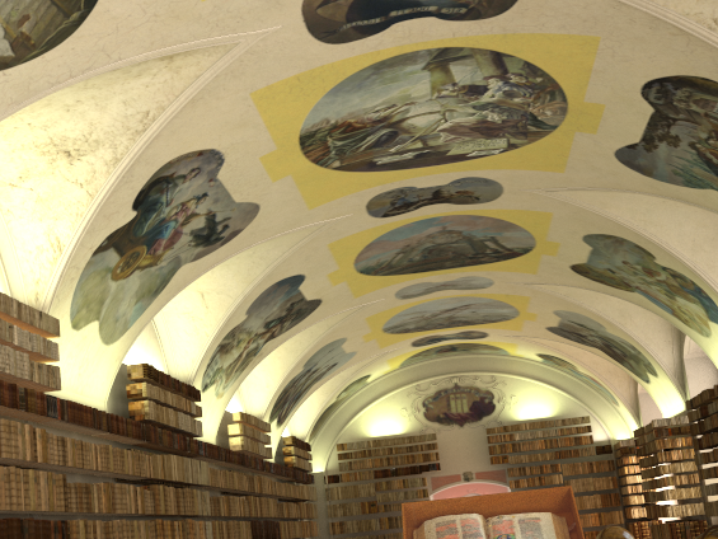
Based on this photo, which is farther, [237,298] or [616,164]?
[237,298]

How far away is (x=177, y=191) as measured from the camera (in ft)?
50.4

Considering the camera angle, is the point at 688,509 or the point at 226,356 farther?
the point at 688,509

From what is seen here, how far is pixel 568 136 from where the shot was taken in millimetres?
17081

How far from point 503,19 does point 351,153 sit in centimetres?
436

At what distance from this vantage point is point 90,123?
517 inches

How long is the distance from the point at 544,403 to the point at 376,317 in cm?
1125

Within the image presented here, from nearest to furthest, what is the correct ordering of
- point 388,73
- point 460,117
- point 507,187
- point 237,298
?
point 388,73
point 460,117
point 507,187
point 237,298

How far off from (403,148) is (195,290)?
5675mm

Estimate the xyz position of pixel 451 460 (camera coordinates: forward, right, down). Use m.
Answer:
(38.55, 3.14, 6.52)

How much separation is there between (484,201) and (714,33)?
8.17 meters

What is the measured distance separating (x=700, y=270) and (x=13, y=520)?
13.9 metres

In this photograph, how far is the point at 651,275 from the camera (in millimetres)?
23013

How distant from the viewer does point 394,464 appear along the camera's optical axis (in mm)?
37887

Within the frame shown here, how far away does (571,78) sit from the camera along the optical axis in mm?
14929

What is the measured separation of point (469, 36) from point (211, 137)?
11.4 feet

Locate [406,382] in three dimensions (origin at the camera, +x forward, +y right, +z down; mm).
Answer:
(39273, 1617, 3912)

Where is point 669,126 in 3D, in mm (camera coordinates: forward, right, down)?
(15760, 4190, -1933)

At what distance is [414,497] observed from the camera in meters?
37.6

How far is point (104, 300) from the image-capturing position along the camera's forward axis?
16003 millimetres

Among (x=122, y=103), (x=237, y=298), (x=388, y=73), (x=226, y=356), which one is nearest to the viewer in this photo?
(x=122, y=103)

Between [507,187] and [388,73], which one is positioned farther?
[507,187]

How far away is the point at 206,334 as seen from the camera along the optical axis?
21745 mm
